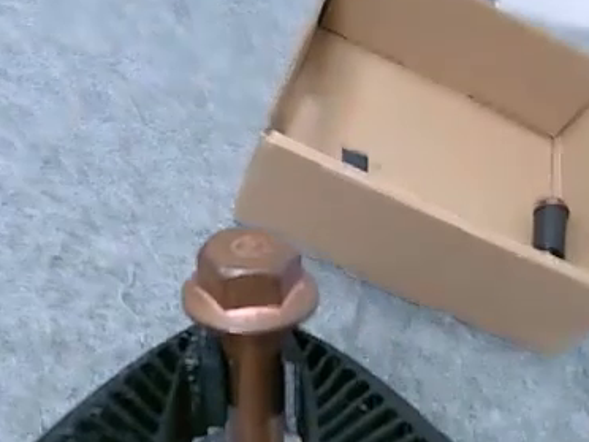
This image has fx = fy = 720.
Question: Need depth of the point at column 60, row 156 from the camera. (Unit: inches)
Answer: About 14 inches.

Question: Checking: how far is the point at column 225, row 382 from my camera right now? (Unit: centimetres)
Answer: About 12 centimetres.

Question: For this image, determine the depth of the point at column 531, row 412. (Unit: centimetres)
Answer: About 34 centimetres.

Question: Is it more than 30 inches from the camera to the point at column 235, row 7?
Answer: No.

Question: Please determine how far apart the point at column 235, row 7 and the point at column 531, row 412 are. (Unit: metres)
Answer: About 0.29 metres.

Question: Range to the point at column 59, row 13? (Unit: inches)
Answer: About 16 inches.

